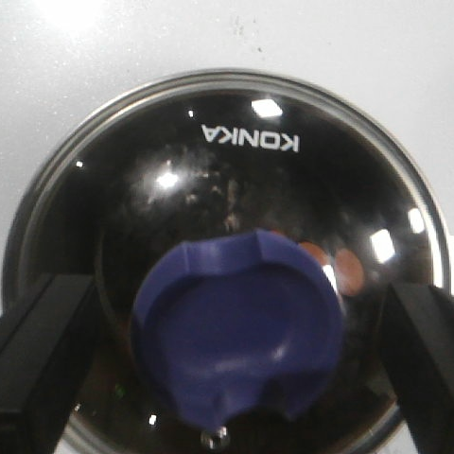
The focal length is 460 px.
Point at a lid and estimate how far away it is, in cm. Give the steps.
Position in the image: (210, 155)
Edges: (5, 261), (447, 261)
Span in the image = 447 - 5 = 442 px
Actual span ≈ 17.1 cm
Distance = focal length × actual span / span in the image = 460 × 17.1 / 442 = 17.8 cm
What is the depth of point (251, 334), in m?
0.14
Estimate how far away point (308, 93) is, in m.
0.18
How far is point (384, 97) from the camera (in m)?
0.27
